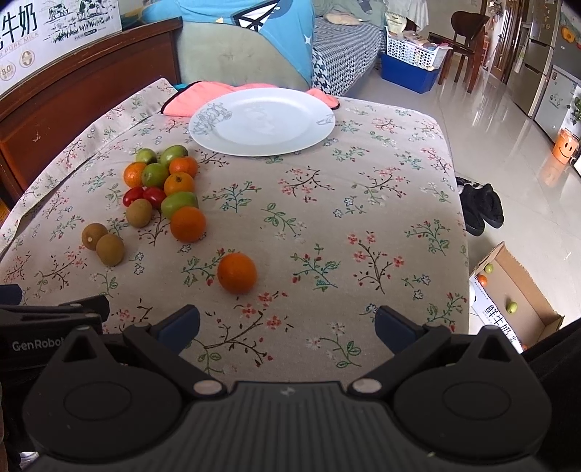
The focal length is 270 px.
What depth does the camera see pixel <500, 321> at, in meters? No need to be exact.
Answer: Somewhere near 0.45 meters.
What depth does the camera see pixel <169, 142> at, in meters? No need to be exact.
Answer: Somewhere near 0.34 meters.
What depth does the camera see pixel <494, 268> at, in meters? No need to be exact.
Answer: Somewhere near 0.57 meters.
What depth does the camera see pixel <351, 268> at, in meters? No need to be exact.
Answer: Somewhere near 0.22 meters.
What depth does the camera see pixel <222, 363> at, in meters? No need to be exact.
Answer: Somewhere near 0.17 meters.
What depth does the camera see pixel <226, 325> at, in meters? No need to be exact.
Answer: Somewhere near 0.19 meters.
